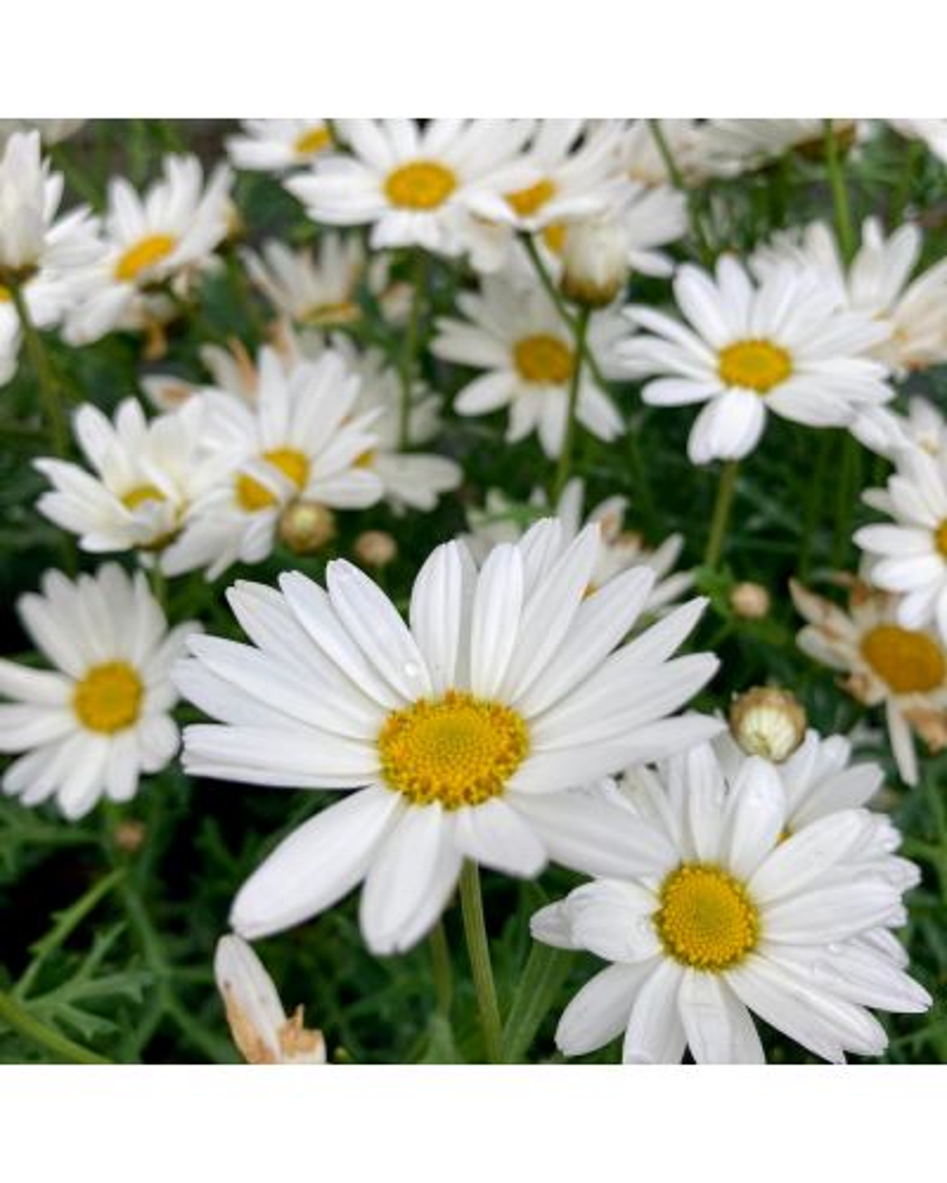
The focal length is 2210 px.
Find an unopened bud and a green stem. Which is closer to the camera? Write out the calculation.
Unopened bud: pixel (595, 261), depth ≈ 35.5 cm
Green stem: pixel (481, 959), depth ≈ 23.6 cm
Compare the depths: 23.6 < 35.5
Closer: green stem
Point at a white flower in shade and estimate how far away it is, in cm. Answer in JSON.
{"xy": [439, 725], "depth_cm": 24.1}
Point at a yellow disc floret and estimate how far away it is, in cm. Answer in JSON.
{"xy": [453, 751], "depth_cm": 23.5}
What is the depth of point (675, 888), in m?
0.263
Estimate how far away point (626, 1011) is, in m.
0.254
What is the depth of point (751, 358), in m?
0.363
